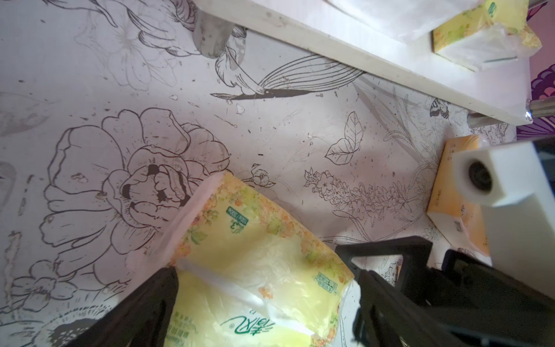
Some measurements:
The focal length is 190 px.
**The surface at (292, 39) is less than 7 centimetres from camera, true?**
No.

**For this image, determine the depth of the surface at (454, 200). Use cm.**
Roughly 24.6 centimetres.

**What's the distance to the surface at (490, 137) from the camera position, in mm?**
385 millimetres.

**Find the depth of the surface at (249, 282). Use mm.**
105 millimetres.

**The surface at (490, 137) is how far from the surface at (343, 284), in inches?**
Estimated: 19.1 inches.

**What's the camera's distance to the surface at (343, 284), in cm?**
13.2 centimetres.

